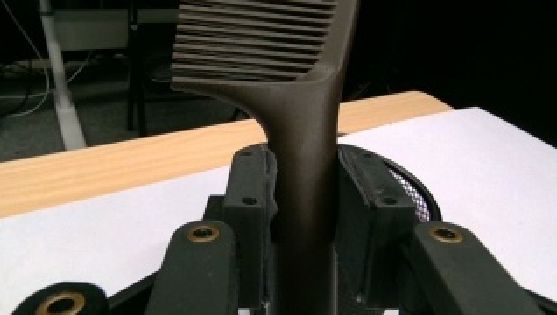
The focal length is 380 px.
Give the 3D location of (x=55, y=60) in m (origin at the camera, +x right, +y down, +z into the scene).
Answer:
(-0.805, -0.350, 1.378)

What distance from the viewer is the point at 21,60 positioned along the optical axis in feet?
5.236

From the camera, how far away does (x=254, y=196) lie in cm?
8.0

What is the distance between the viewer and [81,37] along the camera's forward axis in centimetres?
141.2

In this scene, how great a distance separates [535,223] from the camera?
36.0cm

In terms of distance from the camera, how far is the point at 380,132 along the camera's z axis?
453mm

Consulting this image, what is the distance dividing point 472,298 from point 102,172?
349mm

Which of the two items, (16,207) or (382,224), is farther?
(16,207)

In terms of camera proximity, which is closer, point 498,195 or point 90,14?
point 498,195

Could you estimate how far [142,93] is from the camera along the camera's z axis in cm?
107.2

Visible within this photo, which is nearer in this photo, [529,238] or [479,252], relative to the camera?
[479,252]

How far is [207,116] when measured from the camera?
1669 millimetres

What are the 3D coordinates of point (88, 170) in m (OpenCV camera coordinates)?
(-0.174, 0.012, 0.346)

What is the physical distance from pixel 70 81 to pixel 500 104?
174.9 cm

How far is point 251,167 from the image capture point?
93 millimetres

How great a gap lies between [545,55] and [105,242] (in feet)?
4.003

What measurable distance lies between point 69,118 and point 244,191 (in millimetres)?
1582

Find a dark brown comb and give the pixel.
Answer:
(300, 125)
